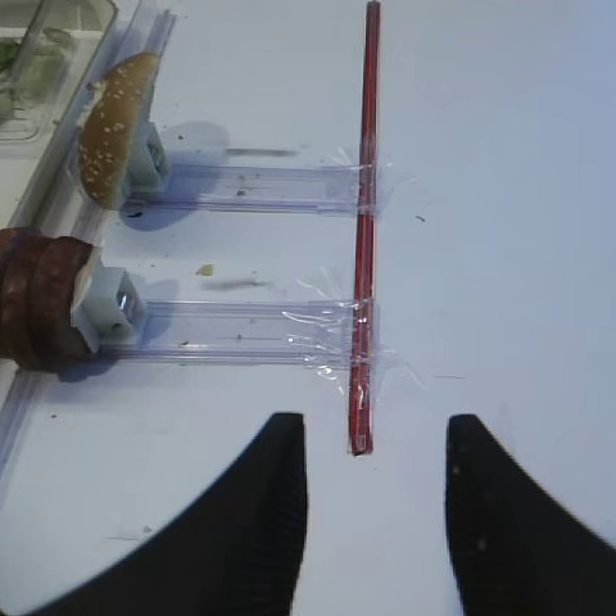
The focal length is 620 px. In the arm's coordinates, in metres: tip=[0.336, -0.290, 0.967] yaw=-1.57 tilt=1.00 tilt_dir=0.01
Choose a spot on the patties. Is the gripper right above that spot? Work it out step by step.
Patties: at (21, 316)
Going straight down, the gripper lands at: (377, 614)
Gap right in the image: about -0.157 m
Gap up in the image: about 0.108 m
Image right, in the arm's axes = (cos(yaw), sin(yaw)) = (cos(-1.57), sin(-1.57)) = (0.001, -1.000)
Image up, in the arm's axes = (-sin(yaw), cos(yaw)) = (1.000, 0.001)
Move = gap right * image right + gap up * image up = -0.157 * (0.001, -1.000) + 0.108 * (1.000, 0.001) = (0.108, 0.157) m
Target = tip + move = (0.336, -0.290) + (0.108, 0.157) = (0.444, -0.133) m
Distance to move = sqrt(0.108^2 + 0.157^2) = 0.191 m
Lined up (within 0.02 m)? 0.191 >= 0.02, so no
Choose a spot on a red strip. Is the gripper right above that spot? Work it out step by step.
Red strip: at (366, 193)
Going straight down, the gripper lands at: (377, 614)
Gap right in the image: about -0.008 m
Gap up in the image: about 0.242 m
Image right, in the arm's axes = (cos(yaw), sin(yaw)) = (cos(-1.57), sin(-1.57)) = (0.001, -1.000)
Image up, in the arm's axes = (-sin(yaw), cos(yaw)) = (1.000, 0.001)
Move = gap right * image right + gap up * image up = -0.008 * (0.001, -1.000) + 0.242 * (1.000, 0.001) = (0.242, 0.008) m
Target = tip + move = (0.336, -0.290) + (0.242, 0.008) = (0.578, -0.282) m
Distance to move = sqrt(0.242^2 + 0.008^2) = 0.242 m
Lined up (within 0.02 m)? 0.242 >= 0.02, so no
